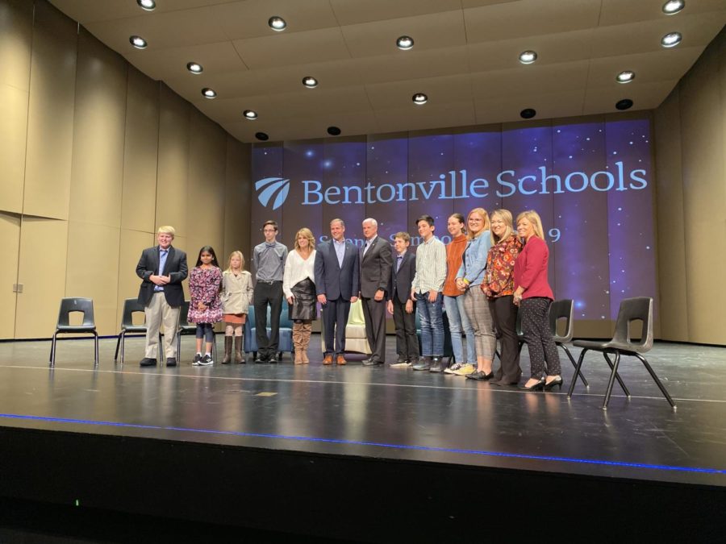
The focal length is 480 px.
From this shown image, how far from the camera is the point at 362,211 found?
10.6 m

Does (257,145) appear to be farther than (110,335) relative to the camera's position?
Yes

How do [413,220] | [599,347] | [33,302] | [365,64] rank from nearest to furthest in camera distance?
[599,347]
[33,302]
[365,64]
[413,220]

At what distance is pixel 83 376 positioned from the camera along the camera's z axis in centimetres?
355

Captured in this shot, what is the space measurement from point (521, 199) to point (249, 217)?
6061 mm

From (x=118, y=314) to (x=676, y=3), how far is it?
30.4 ft

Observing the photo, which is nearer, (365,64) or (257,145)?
(365,64)

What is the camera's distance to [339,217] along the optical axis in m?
10.6

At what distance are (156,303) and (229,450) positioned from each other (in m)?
3.32

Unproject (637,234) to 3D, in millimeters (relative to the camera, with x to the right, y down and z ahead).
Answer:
(5230, -722, 9172)

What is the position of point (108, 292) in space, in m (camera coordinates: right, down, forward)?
(-4.03, 0.32, 7.63)

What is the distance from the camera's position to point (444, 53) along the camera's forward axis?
7.64 m

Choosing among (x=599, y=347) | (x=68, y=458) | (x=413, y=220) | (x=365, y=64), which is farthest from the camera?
(x=413, y=220)

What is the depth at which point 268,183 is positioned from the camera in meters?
11.2

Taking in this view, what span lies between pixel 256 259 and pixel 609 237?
7.22 metres

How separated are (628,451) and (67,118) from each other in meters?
8.07

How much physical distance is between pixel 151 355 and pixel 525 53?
6.92 metres

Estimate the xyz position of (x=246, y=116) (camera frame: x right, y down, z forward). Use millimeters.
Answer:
(-2409, -3217, 9953)

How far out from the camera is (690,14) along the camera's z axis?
656cm

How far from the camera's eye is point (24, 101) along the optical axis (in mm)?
6477

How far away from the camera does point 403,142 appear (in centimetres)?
1055

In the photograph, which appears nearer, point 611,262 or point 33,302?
point 33,302

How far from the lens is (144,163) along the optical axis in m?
8.39
